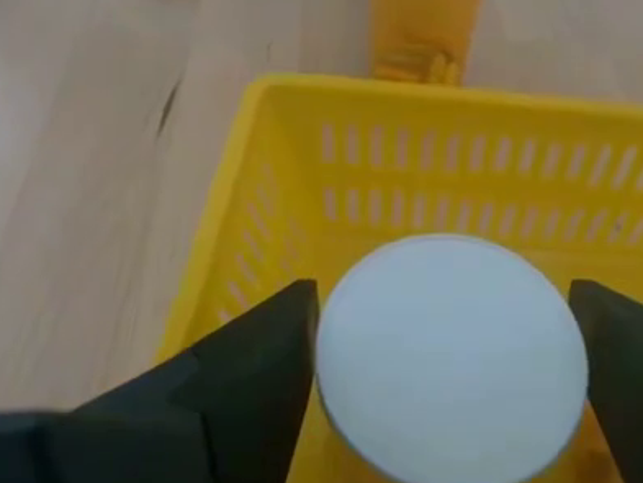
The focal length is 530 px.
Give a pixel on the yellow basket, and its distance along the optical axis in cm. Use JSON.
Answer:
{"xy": [534, 141], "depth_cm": 14.1}

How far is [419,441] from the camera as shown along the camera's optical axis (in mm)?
81

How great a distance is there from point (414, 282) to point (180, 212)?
0.118 meters

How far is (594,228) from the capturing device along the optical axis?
0.158 metres

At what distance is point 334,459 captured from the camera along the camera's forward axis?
14.3cm

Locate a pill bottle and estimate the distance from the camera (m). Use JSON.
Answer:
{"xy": [449, 362], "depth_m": 0.086}

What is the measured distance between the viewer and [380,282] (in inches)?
3.70

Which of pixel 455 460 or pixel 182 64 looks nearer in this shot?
pixel 455 460

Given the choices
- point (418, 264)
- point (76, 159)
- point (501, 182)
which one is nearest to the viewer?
point (418, 264)

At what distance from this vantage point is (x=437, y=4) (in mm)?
172

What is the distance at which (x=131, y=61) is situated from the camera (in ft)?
0.774

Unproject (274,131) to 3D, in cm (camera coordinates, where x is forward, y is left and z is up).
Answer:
(14.6, 1.2, 3.0)

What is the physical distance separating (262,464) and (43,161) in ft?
0.556

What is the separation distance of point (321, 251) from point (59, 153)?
107 mm

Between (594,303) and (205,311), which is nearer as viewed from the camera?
(594,303)

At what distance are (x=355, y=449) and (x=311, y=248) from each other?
96mm

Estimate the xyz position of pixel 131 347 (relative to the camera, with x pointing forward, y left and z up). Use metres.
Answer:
(0.166, 0.054, -0.031)

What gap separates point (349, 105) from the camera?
0.142m

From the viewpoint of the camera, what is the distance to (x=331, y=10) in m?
0.250
